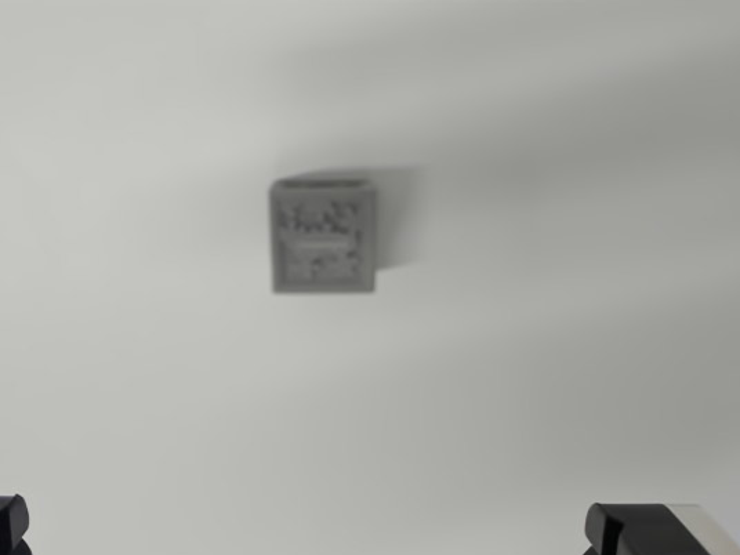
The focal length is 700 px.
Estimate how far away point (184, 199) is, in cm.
40.6
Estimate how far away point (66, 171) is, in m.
0.402
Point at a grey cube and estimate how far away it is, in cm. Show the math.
Pixel: (323, 217)
Edge pixels: (272, 235), (374, 235)
Size in the image = 374 − 272 = 102 px
Real size ≈ 5.2 cm
Depth = focal length × real size ÷ size in the image = 700 × 5.2 ÷ 102 = 35.7 cm
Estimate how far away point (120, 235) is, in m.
0.412
